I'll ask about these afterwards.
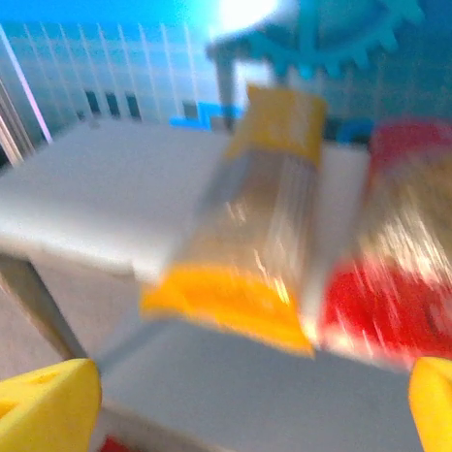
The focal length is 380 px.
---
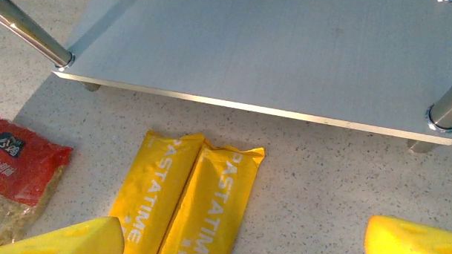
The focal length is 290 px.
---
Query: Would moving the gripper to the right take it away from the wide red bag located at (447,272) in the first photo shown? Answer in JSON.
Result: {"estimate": false}
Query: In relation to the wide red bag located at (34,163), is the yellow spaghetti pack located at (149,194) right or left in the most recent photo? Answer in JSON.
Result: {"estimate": "right"}
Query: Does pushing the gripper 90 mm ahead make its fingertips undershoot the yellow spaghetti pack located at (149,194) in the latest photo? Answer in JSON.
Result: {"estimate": true}
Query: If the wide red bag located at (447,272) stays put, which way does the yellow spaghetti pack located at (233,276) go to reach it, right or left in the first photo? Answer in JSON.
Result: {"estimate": "right"}
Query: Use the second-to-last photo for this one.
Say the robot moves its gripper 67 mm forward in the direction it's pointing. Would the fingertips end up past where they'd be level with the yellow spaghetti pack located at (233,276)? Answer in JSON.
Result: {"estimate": false}
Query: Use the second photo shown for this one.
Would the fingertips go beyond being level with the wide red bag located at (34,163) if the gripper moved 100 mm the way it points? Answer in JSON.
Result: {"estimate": false}
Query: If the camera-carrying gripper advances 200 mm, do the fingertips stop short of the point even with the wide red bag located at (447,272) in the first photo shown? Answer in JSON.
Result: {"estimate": false}
